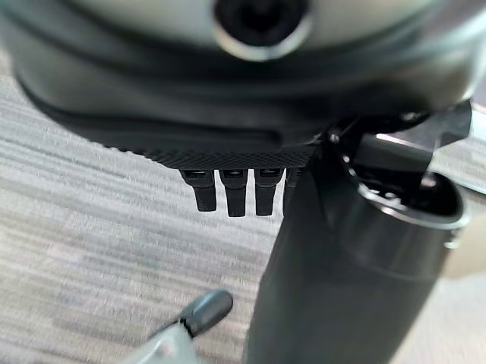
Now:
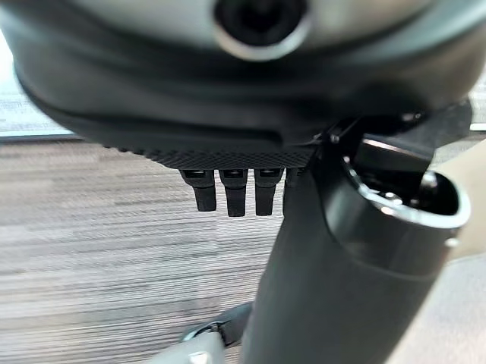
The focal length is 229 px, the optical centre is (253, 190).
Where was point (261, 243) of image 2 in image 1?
hidden
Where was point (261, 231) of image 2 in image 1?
hidden
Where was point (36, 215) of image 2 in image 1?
hidden
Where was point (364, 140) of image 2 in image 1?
on the gripper
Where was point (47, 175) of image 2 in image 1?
hidden
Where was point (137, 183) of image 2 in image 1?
hidden
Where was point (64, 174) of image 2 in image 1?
hidden
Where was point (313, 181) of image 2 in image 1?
on the gripper
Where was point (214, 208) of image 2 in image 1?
on the gripper
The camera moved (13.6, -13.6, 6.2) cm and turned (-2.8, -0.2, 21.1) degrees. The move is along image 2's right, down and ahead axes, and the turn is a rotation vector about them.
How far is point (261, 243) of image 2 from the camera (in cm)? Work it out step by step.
In image 1: hidden, so can't triangulate
Depth by eye ≈ 59.2 cm
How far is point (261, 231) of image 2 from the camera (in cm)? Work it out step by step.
In image 1: hidden, so can't triangulate
Depth by eye ≈ 59.9 cm
